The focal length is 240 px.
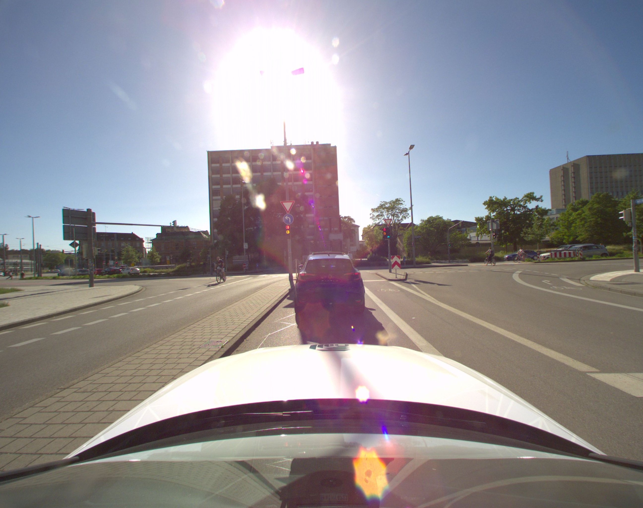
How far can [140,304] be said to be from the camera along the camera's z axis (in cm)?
900

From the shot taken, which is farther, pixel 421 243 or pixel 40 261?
pixel 40 261

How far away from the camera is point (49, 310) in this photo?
8296 millimetres

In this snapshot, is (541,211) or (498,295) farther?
(541,211)

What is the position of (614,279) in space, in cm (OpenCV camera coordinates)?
(1244, 113, 1037)

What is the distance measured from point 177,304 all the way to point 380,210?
2681 inches

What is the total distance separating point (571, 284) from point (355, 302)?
10482 mm

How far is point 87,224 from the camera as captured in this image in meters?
19.1

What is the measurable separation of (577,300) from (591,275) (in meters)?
6.86

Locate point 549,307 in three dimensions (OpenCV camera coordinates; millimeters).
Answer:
(5943, 1450, 6410)

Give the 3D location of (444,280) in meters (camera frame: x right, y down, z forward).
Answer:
(6.19, 1.44, 12.52)

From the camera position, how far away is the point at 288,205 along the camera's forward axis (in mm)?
14004

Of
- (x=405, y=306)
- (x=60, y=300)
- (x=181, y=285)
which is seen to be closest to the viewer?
(x=405, y=306)

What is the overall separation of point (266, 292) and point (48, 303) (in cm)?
1002

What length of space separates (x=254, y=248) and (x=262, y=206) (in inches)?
361

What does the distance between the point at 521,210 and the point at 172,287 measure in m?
56.4

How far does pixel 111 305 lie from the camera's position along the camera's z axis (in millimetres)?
9182

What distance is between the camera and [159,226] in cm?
2504

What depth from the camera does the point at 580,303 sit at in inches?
267

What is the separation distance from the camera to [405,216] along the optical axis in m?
64.6

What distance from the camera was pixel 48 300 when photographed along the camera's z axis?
11957 millimetres

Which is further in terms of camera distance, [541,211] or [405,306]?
[541,211]

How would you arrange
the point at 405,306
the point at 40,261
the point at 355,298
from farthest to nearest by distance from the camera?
the point at 40,261 → the point at 405,306 → the point at 355,298
